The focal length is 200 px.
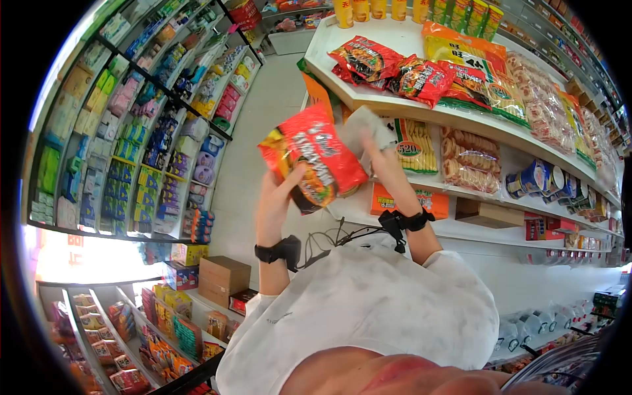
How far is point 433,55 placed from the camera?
1.526 ft

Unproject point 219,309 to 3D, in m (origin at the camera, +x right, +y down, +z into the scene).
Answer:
(-0.917, 0.888, 1.330)

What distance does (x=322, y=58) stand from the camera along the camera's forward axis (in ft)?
1.899

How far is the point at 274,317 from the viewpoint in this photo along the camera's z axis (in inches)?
12.08

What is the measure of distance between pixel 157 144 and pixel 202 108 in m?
0.632

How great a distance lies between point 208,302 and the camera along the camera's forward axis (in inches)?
53.80

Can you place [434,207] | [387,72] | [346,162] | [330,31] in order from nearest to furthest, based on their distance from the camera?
[346,162] < [387,72] < [330,31] < [434,207]

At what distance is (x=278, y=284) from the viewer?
396mm

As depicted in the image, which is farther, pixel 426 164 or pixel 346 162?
pixel 426 164

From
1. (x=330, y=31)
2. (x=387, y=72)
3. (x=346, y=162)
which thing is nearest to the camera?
(x=346, y=162)

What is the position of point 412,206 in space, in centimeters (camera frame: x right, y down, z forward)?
(15.4, 0.8, 35.6)

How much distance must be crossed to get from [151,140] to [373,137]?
64.76 inches

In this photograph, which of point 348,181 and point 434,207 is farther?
point 434,207

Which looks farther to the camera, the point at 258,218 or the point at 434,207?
the point at 434,207

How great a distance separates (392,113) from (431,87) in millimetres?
335

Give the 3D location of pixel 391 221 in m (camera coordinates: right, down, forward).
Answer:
(0.121, 0.039, 0.389)

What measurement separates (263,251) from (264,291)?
102 mm

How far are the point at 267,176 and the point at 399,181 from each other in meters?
0.241

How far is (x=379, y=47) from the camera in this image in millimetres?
425

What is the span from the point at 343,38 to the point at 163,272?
7.201 ft

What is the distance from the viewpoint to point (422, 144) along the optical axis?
2.354 ft

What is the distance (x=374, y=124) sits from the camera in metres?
0.341

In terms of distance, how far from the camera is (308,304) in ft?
0.987
